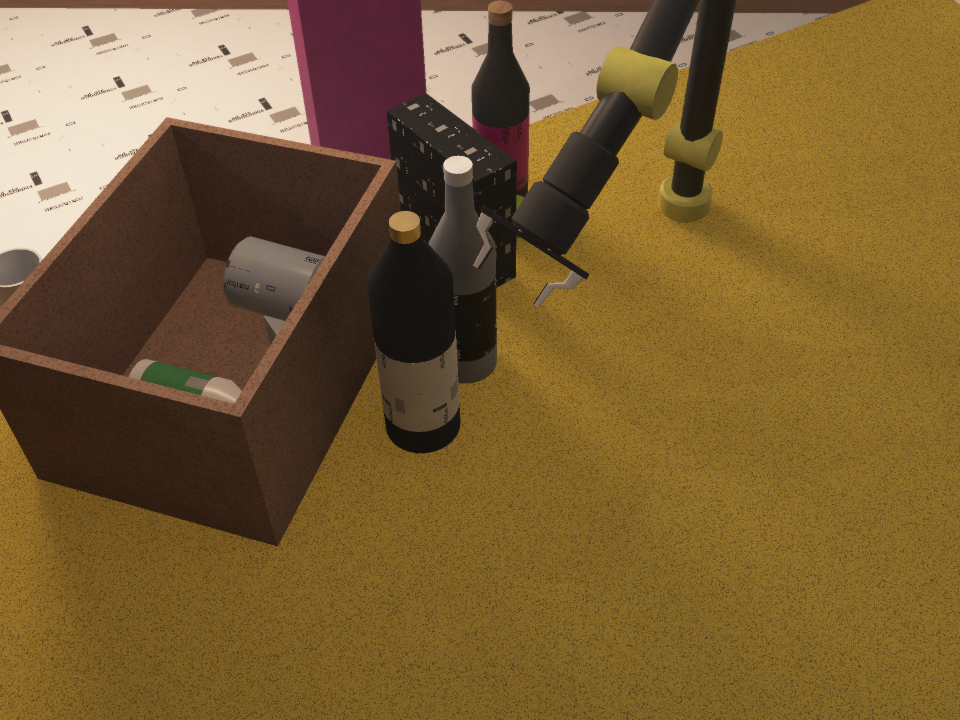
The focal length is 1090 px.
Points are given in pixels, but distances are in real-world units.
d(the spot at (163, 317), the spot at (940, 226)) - 105 centimeters
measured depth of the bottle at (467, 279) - 119 centimeters
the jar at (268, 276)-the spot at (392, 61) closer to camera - the jar at (268, 276)
